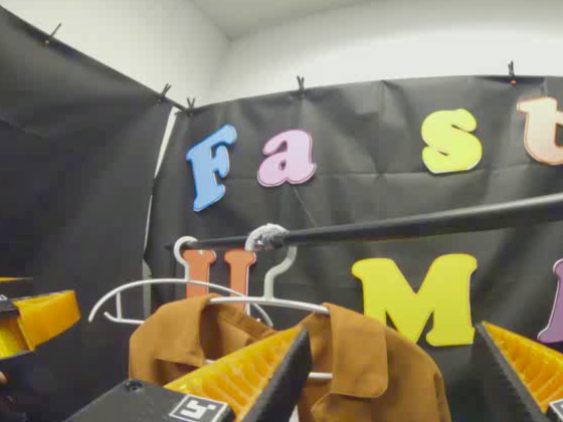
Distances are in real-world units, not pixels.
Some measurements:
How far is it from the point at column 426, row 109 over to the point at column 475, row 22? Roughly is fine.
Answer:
About 123 centimeters apart.
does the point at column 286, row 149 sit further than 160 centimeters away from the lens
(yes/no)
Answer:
No
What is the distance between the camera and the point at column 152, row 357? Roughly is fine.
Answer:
35 centimeters.
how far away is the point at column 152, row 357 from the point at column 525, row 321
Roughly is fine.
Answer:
The distance is about 88 centimeters.
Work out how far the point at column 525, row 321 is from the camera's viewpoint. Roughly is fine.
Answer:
Roughly 65 centimeters.
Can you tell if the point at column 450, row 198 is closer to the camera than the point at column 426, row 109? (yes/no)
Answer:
Yes
